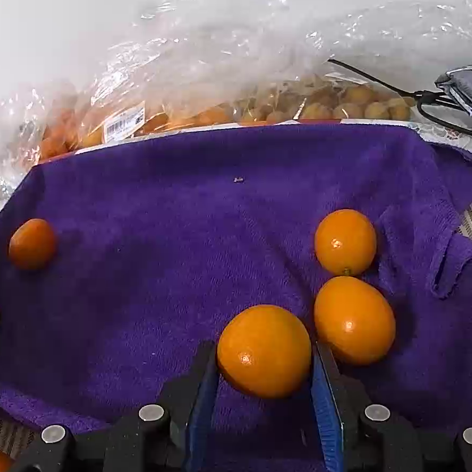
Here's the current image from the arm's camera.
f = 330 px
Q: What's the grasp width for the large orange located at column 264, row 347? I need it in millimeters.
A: about 32 millimeters
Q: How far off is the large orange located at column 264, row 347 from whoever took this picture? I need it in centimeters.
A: about 10.3 centimeters
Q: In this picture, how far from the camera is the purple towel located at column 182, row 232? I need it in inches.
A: about 8.1 inches
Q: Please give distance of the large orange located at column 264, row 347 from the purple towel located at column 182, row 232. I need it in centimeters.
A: about 12.4 centimeters
